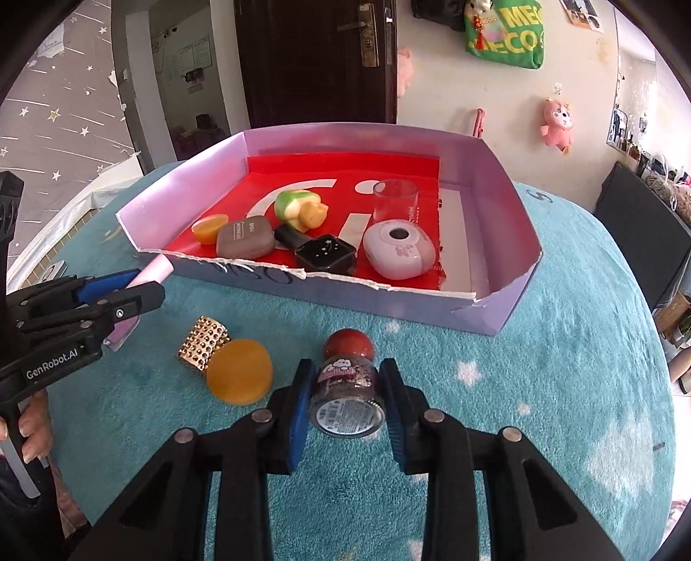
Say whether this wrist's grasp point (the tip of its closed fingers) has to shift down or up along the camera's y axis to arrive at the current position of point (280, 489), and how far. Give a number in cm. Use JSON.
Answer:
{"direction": "down", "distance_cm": 5.4}

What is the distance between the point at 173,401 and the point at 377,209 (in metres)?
0.22

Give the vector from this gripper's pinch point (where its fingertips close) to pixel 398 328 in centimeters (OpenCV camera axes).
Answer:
(3.1, -1.9, 3.0)

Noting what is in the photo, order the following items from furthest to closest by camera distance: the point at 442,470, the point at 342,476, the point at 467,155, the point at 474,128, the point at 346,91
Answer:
the point at 474,128 > the point at 346,91 > the point at 467,155 > the point at 342,476 > the point at 442,470

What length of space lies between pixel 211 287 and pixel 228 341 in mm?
68

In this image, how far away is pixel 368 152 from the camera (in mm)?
282

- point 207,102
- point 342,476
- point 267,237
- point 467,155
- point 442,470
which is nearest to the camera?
point 442,470

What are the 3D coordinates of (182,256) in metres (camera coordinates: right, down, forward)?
(-0.112, -0.029, 0.154)

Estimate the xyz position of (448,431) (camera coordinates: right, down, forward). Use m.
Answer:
(0.031, 0.040, 0.070)

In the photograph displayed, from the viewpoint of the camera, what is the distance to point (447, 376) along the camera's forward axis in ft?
0.45

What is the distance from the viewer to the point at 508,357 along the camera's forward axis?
0.14m

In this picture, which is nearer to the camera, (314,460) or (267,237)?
(314,460)

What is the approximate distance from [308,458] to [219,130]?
14.430ft

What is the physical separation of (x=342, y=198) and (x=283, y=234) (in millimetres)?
95

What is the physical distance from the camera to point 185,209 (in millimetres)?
248

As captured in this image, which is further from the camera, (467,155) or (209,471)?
(467,155)

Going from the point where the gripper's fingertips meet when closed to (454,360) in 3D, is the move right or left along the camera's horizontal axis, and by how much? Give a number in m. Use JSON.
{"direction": "right", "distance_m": 0.062}

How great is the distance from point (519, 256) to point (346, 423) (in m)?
0.12

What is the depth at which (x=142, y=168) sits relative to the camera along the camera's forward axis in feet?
1.87

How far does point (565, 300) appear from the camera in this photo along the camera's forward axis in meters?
0.16

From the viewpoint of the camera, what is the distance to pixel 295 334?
16.0 cm

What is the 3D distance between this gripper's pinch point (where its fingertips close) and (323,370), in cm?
2.5

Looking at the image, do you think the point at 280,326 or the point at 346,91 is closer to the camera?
the point at 280,326

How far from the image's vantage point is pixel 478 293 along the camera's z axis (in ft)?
0.56

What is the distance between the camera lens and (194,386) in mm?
137

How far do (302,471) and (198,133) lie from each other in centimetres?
462.8

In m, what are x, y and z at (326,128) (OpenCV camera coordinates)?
(-0.024, -0.209, 0.274)
